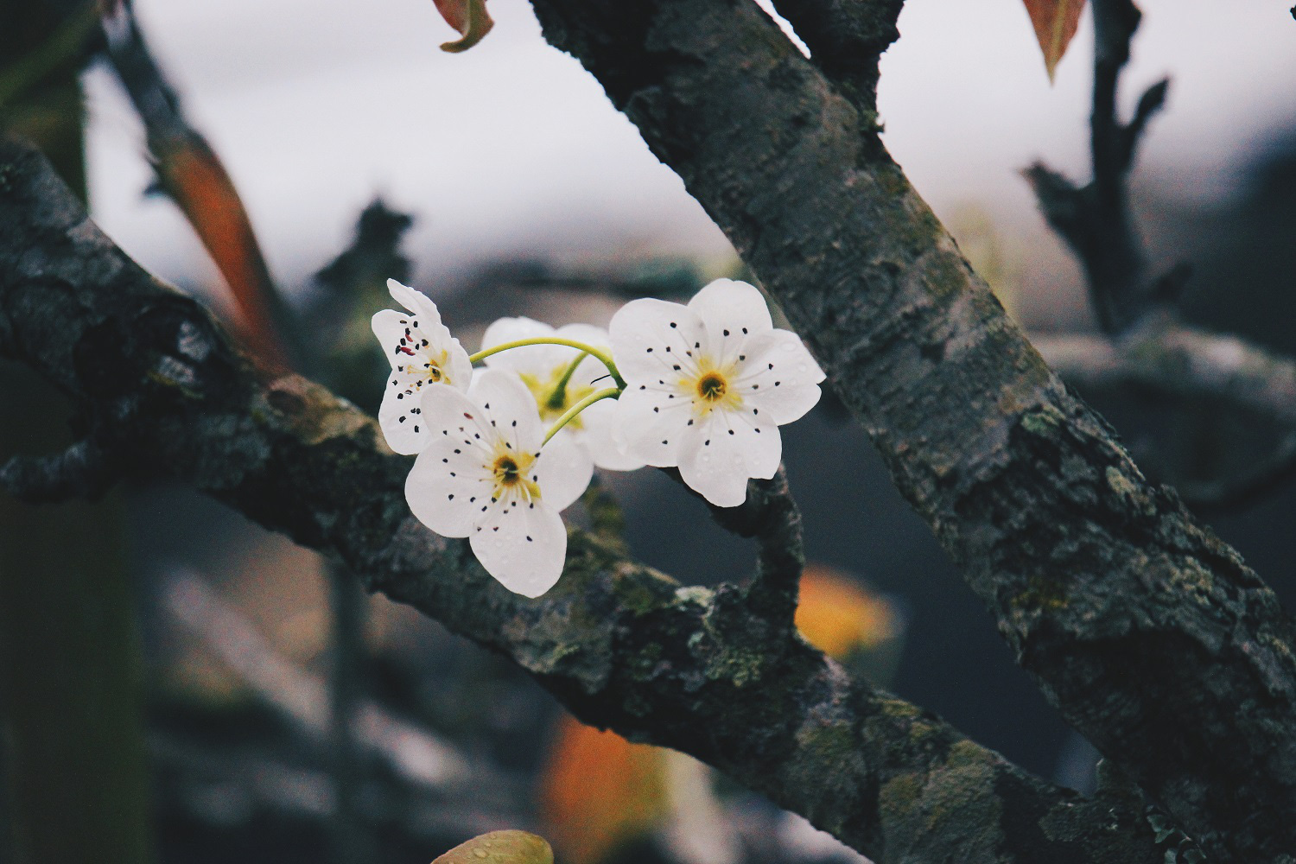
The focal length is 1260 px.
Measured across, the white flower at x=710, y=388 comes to 2.8 centimetres.
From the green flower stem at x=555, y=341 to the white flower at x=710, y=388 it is 2.2 centimetres.
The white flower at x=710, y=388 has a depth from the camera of 16.9 centimetres.
